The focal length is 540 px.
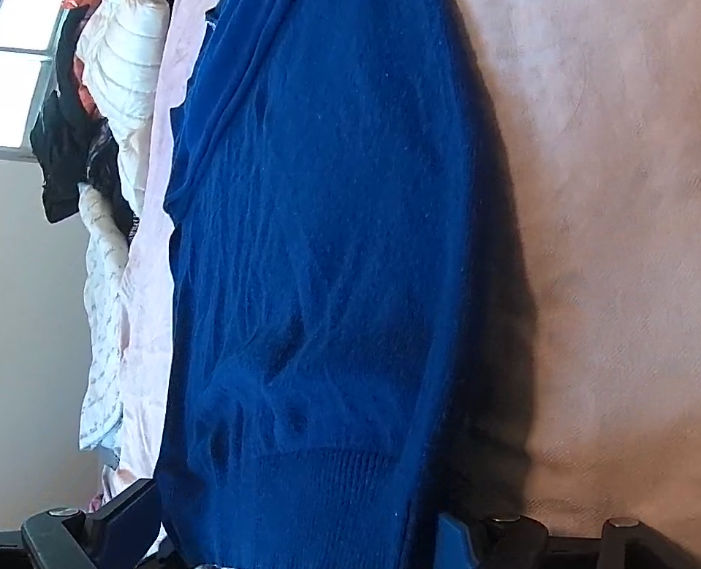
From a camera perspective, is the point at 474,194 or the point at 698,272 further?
the point at 474,194

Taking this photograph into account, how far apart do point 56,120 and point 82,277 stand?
109.5 centimetres

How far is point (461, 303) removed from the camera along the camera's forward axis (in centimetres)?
14.2

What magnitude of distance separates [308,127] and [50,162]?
1.271 m

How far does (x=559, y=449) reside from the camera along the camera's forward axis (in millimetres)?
119

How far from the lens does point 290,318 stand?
25.8cm

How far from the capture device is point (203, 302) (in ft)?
1.334

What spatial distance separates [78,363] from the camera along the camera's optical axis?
2.109 m

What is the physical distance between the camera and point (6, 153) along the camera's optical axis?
2025mm

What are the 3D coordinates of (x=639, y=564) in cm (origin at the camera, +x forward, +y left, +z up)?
(7.6, -5.2, -4.6)

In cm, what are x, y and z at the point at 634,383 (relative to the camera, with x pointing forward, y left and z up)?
(10.4, -6.1, -1.9)

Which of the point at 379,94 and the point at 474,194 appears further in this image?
the point at 379,94

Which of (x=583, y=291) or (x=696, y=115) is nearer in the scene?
(x=696, y=115)

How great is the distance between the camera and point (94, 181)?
1221mm

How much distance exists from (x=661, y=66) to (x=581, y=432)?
0.086 metres

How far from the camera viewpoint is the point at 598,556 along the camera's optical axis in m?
0.078

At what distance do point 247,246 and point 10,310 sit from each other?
7.022ft
